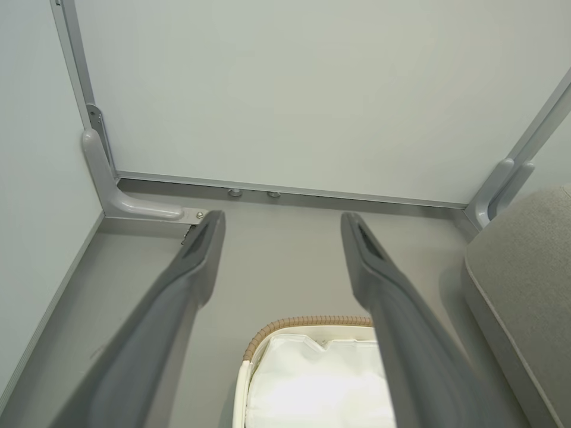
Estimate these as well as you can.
> Find the depth of the spot at pixel (242, 68). A rough figure will do.
52 cm
> Can you estimate how far the spot at pixel (493, 87) is from the spot at pixel (258, 36)? A rough figure will do.
49 cm
> From where the camera sits, does the spot at pixel (132, 126) lie nearer than the spot at pixel (258, 36)? Reply YES or NO.
NO
